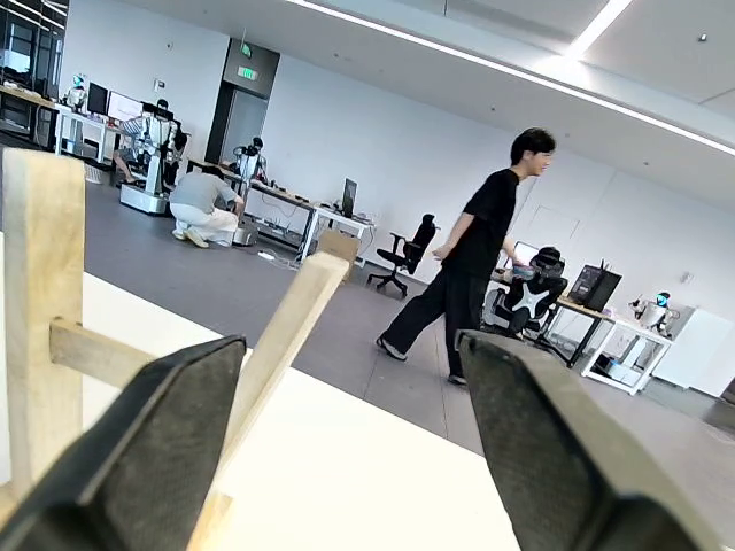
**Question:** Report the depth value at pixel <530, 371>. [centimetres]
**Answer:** Close to 6.7 centimetres.

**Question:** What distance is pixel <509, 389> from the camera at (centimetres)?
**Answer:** Approximately 7.0 centimetres.

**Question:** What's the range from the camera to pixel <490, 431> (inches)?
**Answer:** That's 3.1 inches.

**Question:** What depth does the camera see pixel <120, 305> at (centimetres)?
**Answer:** 49.4 centimetres, roughly.

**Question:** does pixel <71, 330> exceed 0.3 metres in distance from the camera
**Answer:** No

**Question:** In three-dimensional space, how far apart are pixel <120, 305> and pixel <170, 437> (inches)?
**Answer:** Estimated: 20.7 inches.

